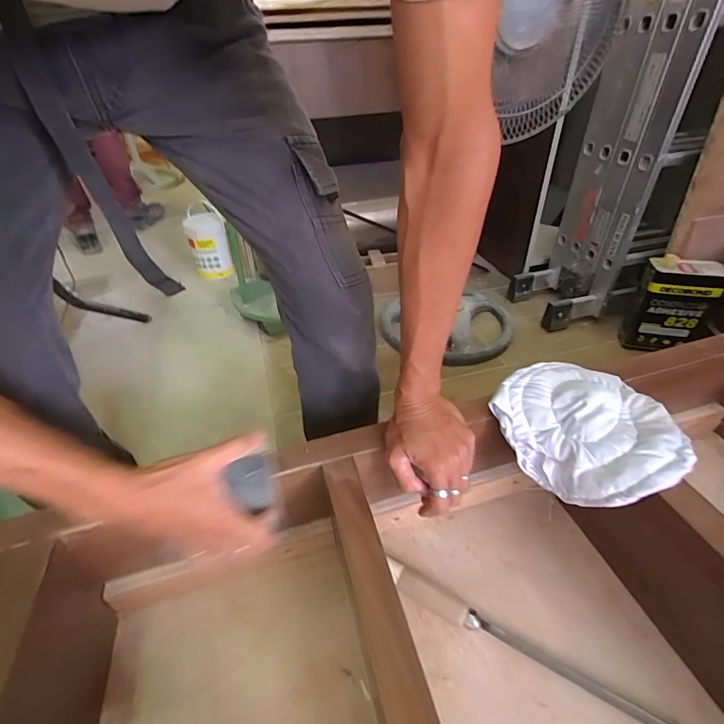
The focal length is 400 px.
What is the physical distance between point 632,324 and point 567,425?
992 mm

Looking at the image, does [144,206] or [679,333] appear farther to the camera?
[144,206]

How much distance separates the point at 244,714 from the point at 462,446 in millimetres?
343

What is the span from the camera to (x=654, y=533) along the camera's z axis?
39.7cm

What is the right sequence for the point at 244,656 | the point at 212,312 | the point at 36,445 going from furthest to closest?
1. the point at 212,312
2. the point at 244,656
3. the point at 36,445

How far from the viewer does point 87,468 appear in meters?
0.31

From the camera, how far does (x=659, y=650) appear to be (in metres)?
0.41

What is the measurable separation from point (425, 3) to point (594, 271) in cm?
130.2

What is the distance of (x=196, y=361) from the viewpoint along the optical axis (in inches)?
48.98

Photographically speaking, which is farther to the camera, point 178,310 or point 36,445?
point 178,310

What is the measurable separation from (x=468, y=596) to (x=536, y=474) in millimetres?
163

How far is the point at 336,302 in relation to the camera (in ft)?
1.49

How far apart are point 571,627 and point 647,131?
117.6 cm

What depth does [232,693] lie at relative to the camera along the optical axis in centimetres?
41.0

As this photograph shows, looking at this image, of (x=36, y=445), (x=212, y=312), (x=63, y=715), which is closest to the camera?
(x=36, y=445)

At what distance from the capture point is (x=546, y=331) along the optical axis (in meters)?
1.35

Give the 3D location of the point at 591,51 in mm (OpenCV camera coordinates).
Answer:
(422, -571, 737)

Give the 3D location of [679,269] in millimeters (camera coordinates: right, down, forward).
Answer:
(890, -260, 1122)

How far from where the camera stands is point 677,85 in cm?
93.6

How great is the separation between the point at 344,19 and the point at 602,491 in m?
1.12

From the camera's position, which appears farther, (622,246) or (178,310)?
(178,310)

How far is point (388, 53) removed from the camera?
887mm

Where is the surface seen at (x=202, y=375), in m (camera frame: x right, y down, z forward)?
(-0.473, 0.040, 1.192)
